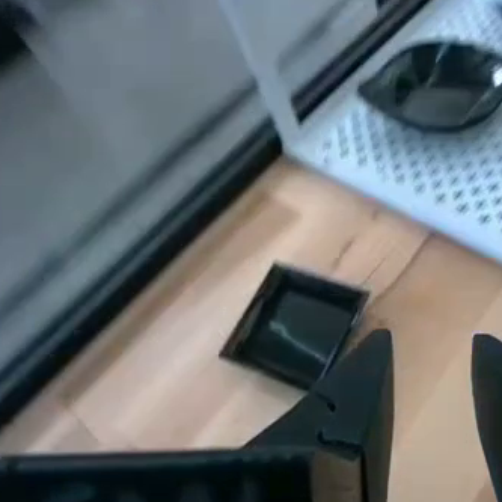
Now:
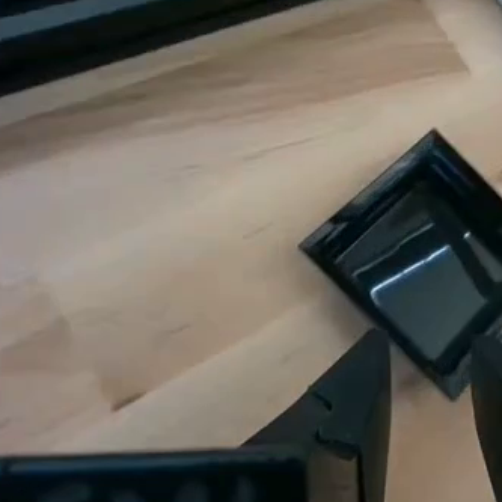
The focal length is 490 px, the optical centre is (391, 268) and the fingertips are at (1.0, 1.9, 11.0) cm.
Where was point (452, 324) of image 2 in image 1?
[327, 360]
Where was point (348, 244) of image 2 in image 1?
[255, 343]
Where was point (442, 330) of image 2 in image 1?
[323, 367]
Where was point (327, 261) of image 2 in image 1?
[246, 356]
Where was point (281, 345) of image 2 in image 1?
[232, 415]
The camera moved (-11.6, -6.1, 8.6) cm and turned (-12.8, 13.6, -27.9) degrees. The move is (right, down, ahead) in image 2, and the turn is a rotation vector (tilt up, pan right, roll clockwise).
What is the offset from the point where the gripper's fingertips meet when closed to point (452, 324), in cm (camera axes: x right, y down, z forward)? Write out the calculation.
Match in image 1: (327, 360)
Lens distortion: small
Without the rotation = (327, 360) rotated by (12.8, -13.6, 27.9) degrees = (196, 184)
Disparity in x = 196 - 452 = -256 px
Pixels from centre = 196 - 391 = -195 px
Depth = (focal length × move right - pixels from centre × move ahead) / disparity = (490 × (-11.6) - (-195) × 8.6) / (-256) = (-5684 - (-1677)) / (-256) = -4007 / (-256) = 15.7 cm
Right of the camera = (x - centre x) × depth / focal length = (452 - 391) × 15.7 / 490 = 2.0 cm
Down from the camera = (y - centre y) × depth / focal length = (324 - 268) × 15.7 / 490 = 1.8 cm
From the fingertips = (right, down, depth) - fingertips = (2.0, 1.8, 15.7) - (1.0, 1.9, 11.0) = (1.0, -0.1, 4.7) cm
If I closed now, would that point be between the fingertips? no
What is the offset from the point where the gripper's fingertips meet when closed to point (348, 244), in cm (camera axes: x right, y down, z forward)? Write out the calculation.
Match in image 1: (255, 343)
Lens distortion: small
Without the rotation = (255, 343) rotated by (12.8, -13.6, 27.9) degrees = (126, 128)
Disparity in x = 126 - 348 = -222 px
Pixels from centre = 126 - 391 = -265 px
Depth = (focal length × move right - pixels from centre × move ahead) / disparity = (490 × (-11.6) - (-265) × 8.6) / (-222) = (-5684 - (-2279)) / (-222) = -3405 / (-222) = 15.3 cm
Right of the camera = (x - centre x) × depth / focal length = (348 - 391) × 15.3 / 490 = -1.3 cm
Down from the camera = (y - centre y) × depth / focal length = (244 - 268) × 15.3 / 490 = -0.7 cm
From the fingertips = (right, down, depth) - fingertips = (-1.3, -0.7, 15.3) - (1.0, 1.9, 11.0) = (-2.3, -2.6, 4.3) cm
If I closed now, would that point be between the fingertips? no
